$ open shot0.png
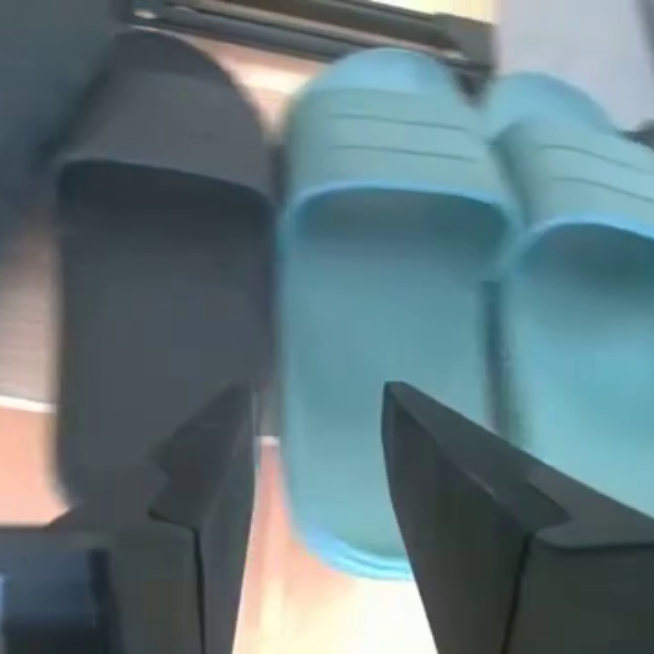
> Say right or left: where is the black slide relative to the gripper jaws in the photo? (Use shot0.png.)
Left
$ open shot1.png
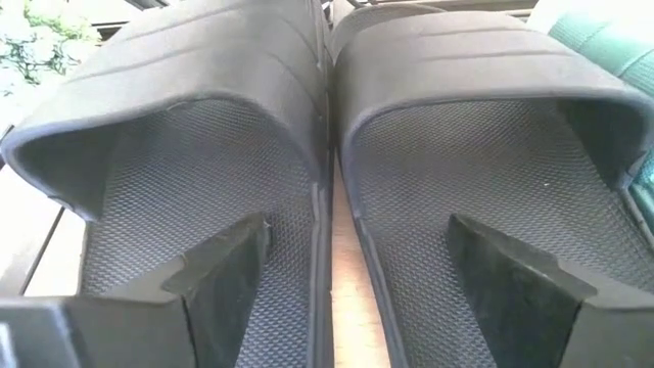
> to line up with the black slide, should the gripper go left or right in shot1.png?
Right
